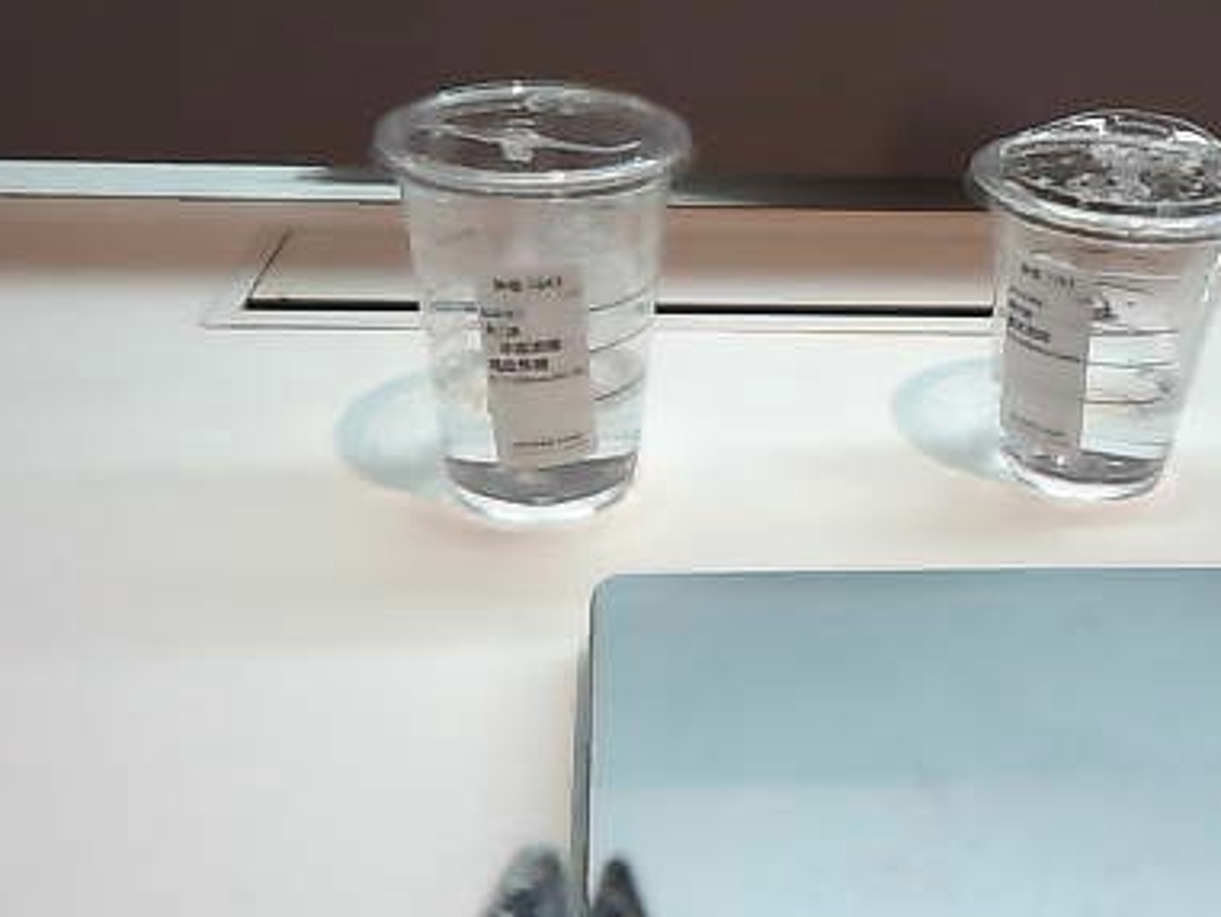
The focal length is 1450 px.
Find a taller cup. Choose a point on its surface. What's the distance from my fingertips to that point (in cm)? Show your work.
Where the fingertips would meet: pixel (577, 914), depth ≈ 9.5 cm
Taller cup: pixel (533, 181), depth ≈ 41.4 cm
Forward = object depth - fingertip depth = 41.4 - 9.5 = 31.9 cm
Right of the fingertips ≈ -4.4 cm
Down from the fingertips ≈ -8.1 cm
Distance = √(forward² + right² + down²) = √(31.9² + (-4.4)² + (-8.1)²) = 33.2 cm
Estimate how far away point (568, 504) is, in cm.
47.4
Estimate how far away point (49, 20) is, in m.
0.70
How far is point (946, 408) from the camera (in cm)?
55.7
